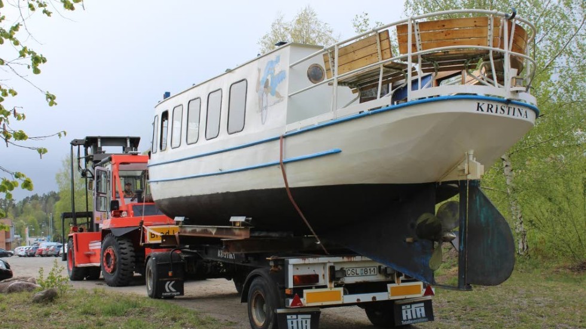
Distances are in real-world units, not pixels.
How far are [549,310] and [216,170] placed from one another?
5.56 metres

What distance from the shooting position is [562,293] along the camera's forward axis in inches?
435

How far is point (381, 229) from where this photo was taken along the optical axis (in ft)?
24.1

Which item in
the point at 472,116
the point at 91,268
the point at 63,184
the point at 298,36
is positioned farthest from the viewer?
the point at 63,184

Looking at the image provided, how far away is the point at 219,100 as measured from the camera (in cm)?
902

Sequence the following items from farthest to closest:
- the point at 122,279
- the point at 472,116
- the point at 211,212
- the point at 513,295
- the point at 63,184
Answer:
the point at 63,184 → the point at 122,279 → the point at 513,295 → the point at 211,212 → the point at 472,116

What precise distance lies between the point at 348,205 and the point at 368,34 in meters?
1.97

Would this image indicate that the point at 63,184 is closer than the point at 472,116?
No

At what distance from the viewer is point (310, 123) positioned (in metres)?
7.08

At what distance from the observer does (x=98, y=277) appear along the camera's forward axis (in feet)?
55.3

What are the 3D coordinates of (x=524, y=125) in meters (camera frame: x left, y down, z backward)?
(-2.46, -0.41, -6.47)

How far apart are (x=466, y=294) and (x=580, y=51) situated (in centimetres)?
762

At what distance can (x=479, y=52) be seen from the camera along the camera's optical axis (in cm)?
625

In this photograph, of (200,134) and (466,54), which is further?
(200,134)

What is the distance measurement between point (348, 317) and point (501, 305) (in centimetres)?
253

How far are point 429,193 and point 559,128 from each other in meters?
8.91

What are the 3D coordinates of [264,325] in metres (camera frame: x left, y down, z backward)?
(0.36, 2.04, -7.70)

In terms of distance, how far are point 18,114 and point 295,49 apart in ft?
10.9

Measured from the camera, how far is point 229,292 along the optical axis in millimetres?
12891

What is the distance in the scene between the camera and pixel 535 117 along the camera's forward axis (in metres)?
6.64

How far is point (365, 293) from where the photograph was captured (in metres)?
7.61

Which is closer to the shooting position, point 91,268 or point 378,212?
point 378,212

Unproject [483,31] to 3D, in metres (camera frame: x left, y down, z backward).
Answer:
(-1.93, -1.35, -6.17)
